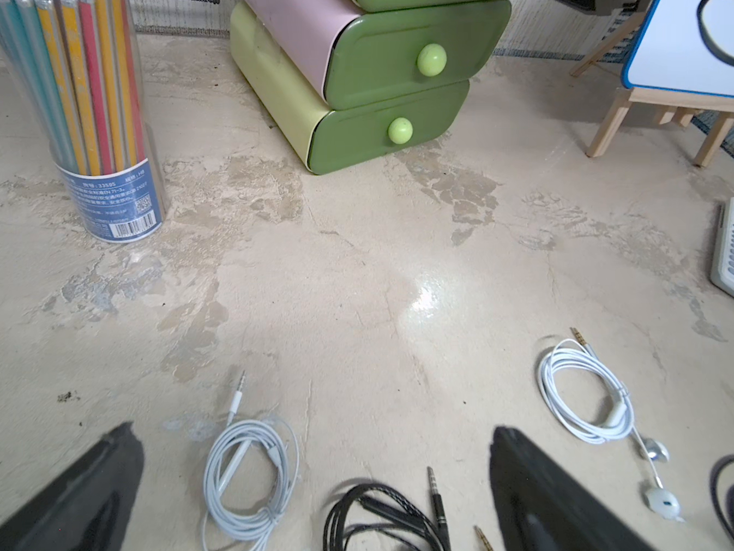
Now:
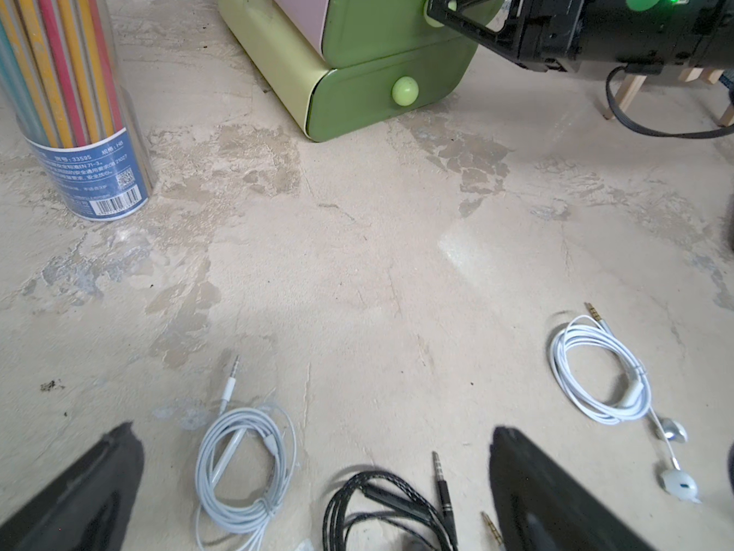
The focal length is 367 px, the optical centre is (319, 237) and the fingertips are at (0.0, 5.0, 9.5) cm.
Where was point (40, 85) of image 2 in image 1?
[78, 121]
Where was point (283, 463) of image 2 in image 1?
[285, 475]
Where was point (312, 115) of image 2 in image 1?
[313, 150]
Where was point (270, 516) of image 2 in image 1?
[273, 524]
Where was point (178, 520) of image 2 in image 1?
[185, 528]
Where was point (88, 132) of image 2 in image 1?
[115, 161]
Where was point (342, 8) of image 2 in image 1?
[344, 59]
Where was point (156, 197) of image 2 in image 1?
[169, 221]
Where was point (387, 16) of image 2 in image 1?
[383, 66]
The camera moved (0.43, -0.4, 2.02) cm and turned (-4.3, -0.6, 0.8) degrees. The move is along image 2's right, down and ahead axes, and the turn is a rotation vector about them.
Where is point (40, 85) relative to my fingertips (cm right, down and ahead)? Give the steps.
Same point in image 1: (78, 121)
Lens distortion: small
With the camera's turn undone = (78, 121) rotated by (4.3, 0.6, -0.8) degrees = (75, 94)
Shift in x = 75 - 40 = 35 px
Pixels from centre = 75 - 319 = -244 px
Depth = (focal length · move right - pixels from centre · move ahead) / shift = (367 · 0.43 - (-244) · 2.02) / 35 = (157.81 - (-492.88)) / 35 = 650.69 / 35 = 18.6 cm
Right of the camera ≈ -14.1 cm
Down from the camera ≈ -7.2 cm
Offset = (right, down, depth) - fingertips = (-14.1, -7.2, 18.6) - (0.0, 5.0, 9.5) = (-14.1, -12.2, 9.1) cm
If I closed now, would that point be between the fingertips? no
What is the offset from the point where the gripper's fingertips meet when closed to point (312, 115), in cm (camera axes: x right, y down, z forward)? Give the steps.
Same point in image 1: (313, 150)
Lens distortion: small
With the camera's turn undone = (313, 150) rotated by (4.3, 0.6, -0.8) degrees = (315, 120)
Shift in y = 120 - 115 = 5 px, too small to triangulate
Estimated depth ≈ 31.2 cm
Right of the camera ≈ -0.6 cm
Down from the camera ≈ -9.7 cm
Offset = (right, down, depth) - fingertips = (-0.6, -9.7, 31.2) - (0.0, 5.0, 9.5) = (-0.6, -14.7, 21.7) cm
If I closed now, would that point be between the fingertips? no
